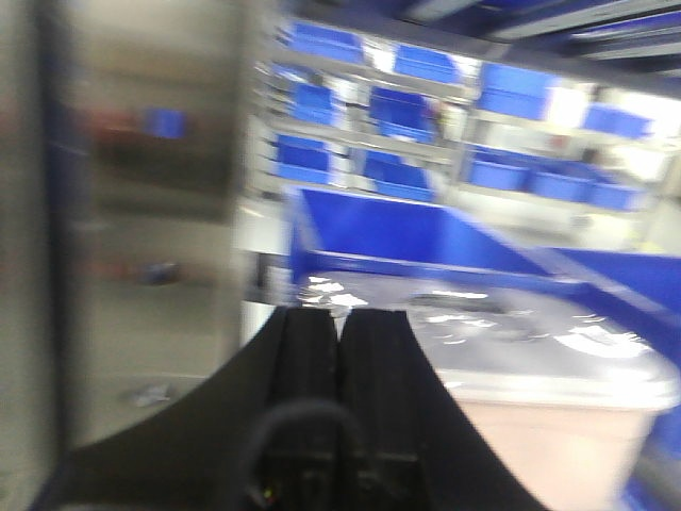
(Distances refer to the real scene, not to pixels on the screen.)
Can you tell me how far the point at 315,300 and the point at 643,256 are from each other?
0.78m

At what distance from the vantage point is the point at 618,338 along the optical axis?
56.8cm

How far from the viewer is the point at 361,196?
0.98 m

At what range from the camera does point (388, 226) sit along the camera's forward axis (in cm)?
101.2

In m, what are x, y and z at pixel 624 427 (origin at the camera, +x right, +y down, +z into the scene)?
(0.272, 0.180, 0.483)

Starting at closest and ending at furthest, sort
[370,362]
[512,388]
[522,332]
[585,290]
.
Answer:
[370,362] < [512,388] < [522,332] < [585,290]

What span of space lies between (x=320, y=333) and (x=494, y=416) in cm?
40.8

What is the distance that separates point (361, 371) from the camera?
90 millimetres

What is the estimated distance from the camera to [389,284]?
0.57 m

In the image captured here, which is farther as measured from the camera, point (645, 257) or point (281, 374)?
point (645, 257)

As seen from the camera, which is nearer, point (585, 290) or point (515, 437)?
point (515, 437)

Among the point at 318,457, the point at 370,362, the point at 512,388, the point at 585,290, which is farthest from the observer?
the point at 585,290

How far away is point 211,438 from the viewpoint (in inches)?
2.76

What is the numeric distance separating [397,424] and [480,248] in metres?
0.85

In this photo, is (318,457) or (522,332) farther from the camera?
(522,332)

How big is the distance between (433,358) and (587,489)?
18.4 cm

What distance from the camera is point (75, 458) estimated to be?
0.06 meters

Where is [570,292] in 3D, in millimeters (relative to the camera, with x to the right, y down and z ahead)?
(311, 77, 674)

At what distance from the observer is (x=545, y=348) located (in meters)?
0.52

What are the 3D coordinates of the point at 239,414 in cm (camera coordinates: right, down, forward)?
(-1.3, 2.7, 7.6)

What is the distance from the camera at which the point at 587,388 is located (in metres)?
0.47
